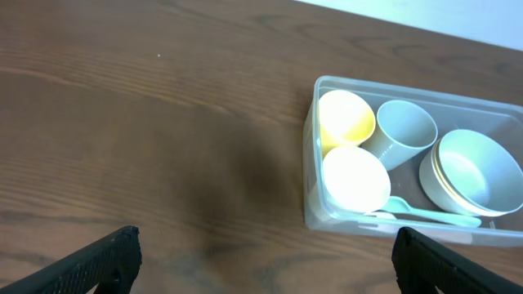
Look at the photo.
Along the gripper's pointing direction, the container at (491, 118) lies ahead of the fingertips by 0.29 m.
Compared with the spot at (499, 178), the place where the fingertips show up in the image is lower.
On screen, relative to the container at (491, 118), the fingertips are lower.
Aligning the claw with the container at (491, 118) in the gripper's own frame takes 0.33 m right and 0.06 m down.
